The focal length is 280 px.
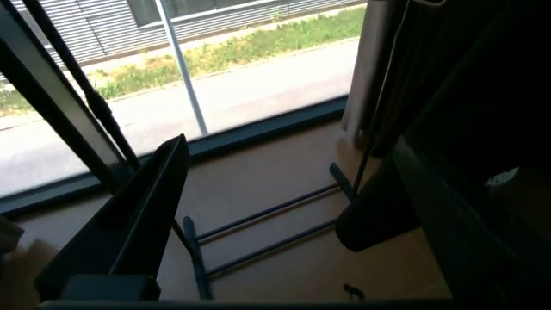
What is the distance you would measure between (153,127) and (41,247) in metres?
0.75

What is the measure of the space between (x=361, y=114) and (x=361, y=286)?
0.79m

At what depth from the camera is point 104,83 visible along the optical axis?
1.30 m

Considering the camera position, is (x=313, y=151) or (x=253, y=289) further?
(x=313, y=151)

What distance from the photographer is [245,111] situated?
65.02 inches

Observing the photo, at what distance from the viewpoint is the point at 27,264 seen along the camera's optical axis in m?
1.21

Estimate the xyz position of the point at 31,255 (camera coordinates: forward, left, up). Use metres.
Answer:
(1.236, 1.062, -0.444)

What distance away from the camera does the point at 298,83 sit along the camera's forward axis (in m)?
1.78

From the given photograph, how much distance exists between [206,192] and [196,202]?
6.5 cm

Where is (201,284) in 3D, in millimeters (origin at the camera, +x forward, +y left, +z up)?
(1074, 272, -496)

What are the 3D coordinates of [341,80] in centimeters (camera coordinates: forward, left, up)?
(178.2, -43.9, 47.3)

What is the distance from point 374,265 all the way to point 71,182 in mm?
1480

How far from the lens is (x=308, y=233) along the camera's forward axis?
46.92 inches

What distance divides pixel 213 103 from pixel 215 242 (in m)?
0.83

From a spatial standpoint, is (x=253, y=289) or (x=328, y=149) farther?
(x=328, y=149)

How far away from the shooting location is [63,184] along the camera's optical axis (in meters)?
1.41

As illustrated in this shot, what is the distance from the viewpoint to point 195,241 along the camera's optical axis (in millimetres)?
1181

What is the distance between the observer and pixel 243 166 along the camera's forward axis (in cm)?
142.0

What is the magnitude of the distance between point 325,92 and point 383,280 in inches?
42.91

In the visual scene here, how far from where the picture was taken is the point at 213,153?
4.850 feet

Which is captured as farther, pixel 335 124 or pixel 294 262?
pixel 335 124
